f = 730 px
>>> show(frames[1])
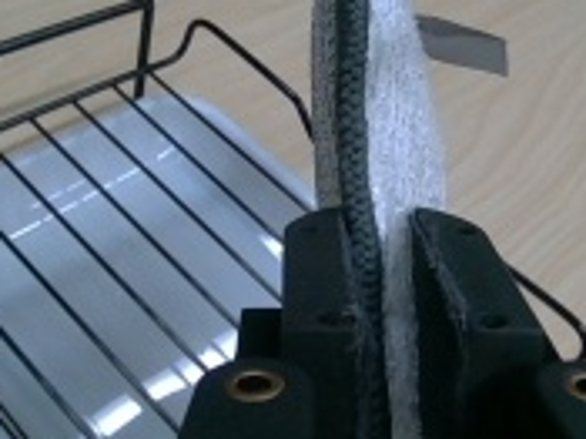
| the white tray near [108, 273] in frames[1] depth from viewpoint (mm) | 246 |
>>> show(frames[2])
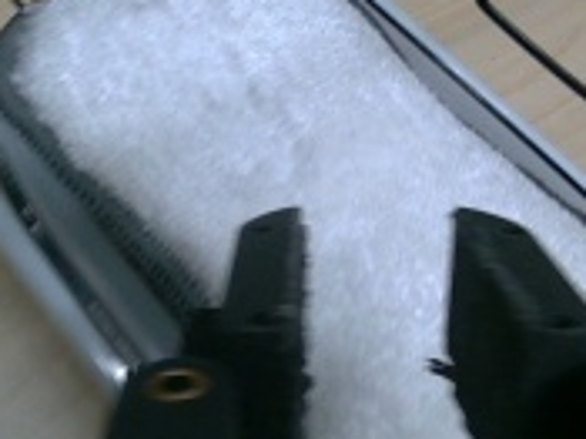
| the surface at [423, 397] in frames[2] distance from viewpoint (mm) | 113 |
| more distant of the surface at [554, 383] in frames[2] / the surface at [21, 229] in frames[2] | surface at [21, 229] in frames[2] |
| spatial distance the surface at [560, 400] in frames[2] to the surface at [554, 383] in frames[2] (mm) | 2 |
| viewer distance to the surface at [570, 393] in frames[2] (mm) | 75 |
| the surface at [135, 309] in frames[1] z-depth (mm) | 242 |
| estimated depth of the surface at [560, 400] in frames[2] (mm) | 75 |
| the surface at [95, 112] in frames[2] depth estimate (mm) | 147 |
